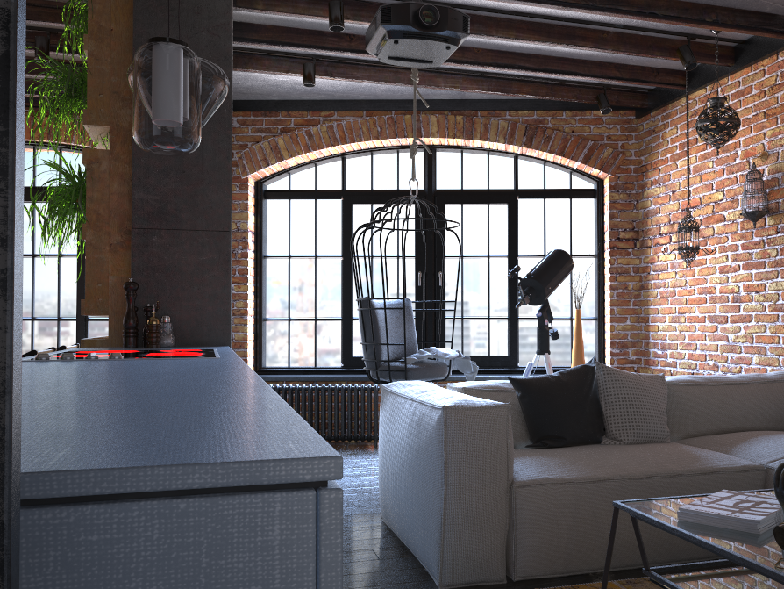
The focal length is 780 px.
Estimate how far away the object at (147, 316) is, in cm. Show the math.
Edges: (147, 304), (147, 347)
Physical span ≈ 17.9 cm
Span in pixels = 347 - 304 = 43 px
Distance from the camera = focal length · physical span / span in pixels = 780 · 17.9 / 43 = 324.7 cm
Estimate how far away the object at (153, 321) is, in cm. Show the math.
Edges: (156, 301), (154, 347)
Physical span ≈ 19.0 cm
Span in pixels = √((156 - 154)² + (347 - 301)²) = 46 px
Distance from the camera = focal length · physical span / span in pixels = 780 · 19.0 / 46 = 322.2 cm
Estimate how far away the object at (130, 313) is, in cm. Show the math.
Edges: (130, 279), (130, 348)
Physical span ≈ 28.0 cm
Span in pixels = 348 - 279 = 69 px
Distance from the camera = focal length · physical span / span in pixels = 780 · 28.0 / 69 = 316.5 cm
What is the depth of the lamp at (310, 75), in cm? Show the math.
Edges: (309, 61), (309, 87)
Physical span ≈ 17.4 cm
Span in pixels = 87 - 61 = 26 px
Distance from the camera = focal length · physical span / span in pixels = 780 · 17.4 / 26 = 522.0 cm
